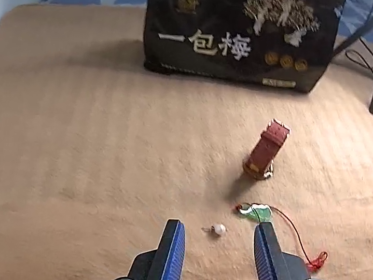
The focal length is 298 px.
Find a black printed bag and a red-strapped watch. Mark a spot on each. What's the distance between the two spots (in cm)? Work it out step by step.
Black printed bag: at (240, 34), depth ≈ 33.8 cm
Red-strapped watch: at (267, 152), depth ≈ 25.6 cm
Difference in the image plane ≈ 14.4 cm
Depth difference = 33.8 - 25.6 = 8.2 cm
Straight-line distance = √(difference in the image plane² + depth difference²) = √(14.4² + 8.2²) = 16.6 cm
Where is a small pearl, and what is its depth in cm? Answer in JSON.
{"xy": [219, 230], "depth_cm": 24.3}
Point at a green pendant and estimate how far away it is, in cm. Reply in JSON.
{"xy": [255, 212], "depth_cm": 26.5}
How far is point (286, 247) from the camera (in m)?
0.249
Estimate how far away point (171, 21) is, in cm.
31.7
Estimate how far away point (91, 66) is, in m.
0.343
